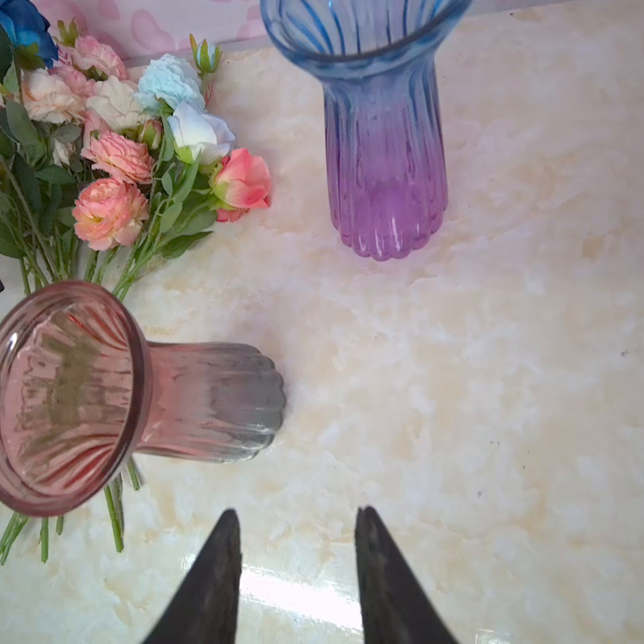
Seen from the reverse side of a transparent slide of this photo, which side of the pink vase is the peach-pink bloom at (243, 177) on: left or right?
Left.
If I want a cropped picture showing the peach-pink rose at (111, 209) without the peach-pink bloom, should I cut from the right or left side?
Right.
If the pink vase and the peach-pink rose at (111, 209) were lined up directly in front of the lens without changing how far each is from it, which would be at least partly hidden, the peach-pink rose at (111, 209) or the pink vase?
The peach-pink rose.
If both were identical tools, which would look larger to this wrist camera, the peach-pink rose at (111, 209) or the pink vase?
The pink vase.
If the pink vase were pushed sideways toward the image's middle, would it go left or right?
Right.
